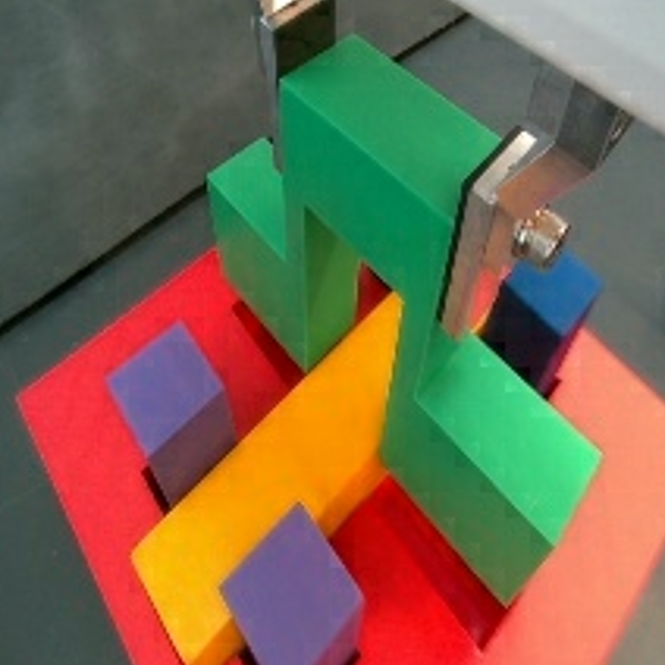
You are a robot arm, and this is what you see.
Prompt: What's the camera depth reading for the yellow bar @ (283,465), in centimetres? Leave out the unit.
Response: 18.5

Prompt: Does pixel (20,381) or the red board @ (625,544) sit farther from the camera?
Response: pixel (20,381)

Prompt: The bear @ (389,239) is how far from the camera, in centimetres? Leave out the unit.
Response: not in the image

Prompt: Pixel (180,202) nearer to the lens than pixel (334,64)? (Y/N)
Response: N

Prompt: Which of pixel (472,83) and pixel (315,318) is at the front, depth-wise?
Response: pixel (315,318)

